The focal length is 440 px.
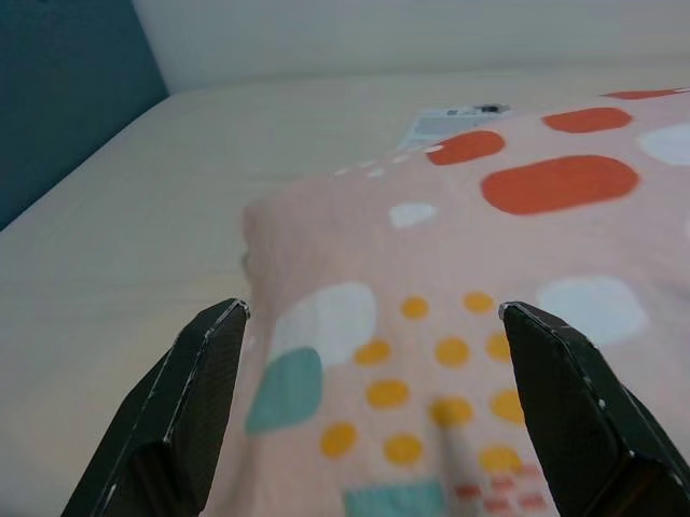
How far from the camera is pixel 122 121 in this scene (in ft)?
2.893

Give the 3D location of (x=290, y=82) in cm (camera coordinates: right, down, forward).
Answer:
(-12.0, -36.4, 93.0)

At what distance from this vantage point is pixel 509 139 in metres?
0.273

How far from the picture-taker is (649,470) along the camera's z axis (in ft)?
0.212

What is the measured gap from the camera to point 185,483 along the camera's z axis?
0.238 ft

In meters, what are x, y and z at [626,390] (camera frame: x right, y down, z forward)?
(0.048, 0.023, 0.076)

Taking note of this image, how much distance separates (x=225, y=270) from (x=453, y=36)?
64.4 centimetres

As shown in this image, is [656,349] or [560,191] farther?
[560,191]

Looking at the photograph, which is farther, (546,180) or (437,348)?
(546,180)

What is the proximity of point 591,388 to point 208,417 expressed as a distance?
0.223 feet

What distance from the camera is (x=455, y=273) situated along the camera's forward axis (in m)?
0.202

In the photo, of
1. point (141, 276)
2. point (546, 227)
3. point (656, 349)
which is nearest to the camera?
point (656, 349)

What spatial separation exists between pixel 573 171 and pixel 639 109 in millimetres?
74

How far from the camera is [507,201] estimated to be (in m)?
0.228

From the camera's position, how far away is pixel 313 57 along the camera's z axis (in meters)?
0.897

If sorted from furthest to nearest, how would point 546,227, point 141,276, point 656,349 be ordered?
point 141,276, point 546,227, point 656,349

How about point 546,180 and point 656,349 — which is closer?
point 656,349

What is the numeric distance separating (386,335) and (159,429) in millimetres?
130

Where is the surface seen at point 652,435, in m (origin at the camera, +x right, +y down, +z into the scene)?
(0.046, 0.027, 0.068)

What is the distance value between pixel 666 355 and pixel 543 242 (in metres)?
0.067

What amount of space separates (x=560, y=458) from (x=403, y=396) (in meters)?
0.089

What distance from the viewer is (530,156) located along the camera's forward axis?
0.253 m

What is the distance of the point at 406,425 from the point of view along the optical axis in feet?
0.527
